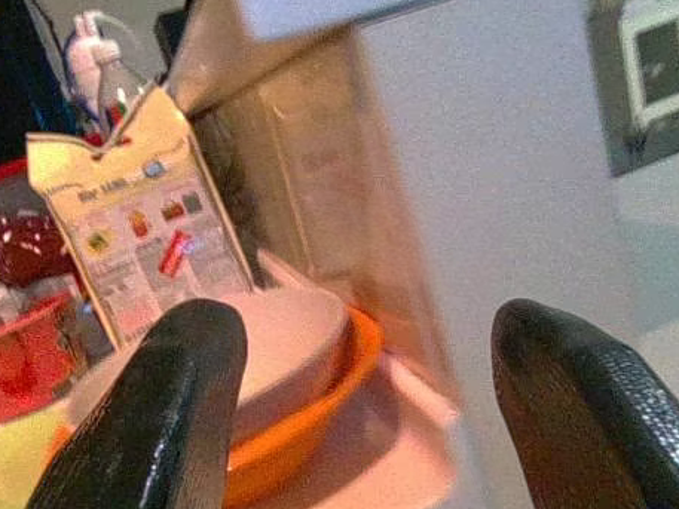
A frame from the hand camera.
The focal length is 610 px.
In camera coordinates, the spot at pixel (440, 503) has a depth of 25.2 centimetres.
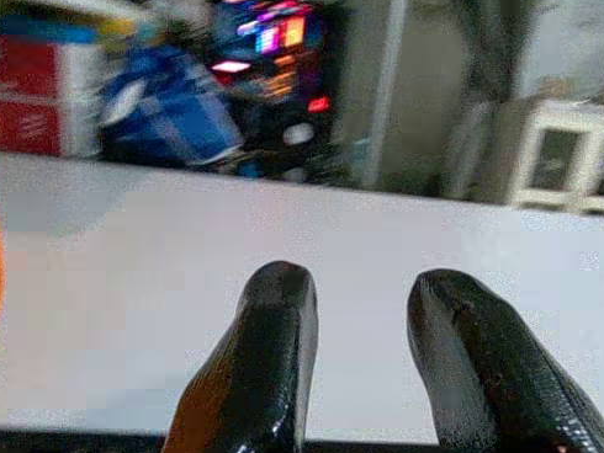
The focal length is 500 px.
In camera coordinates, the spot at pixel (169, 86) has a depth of 102.7 centimetres.
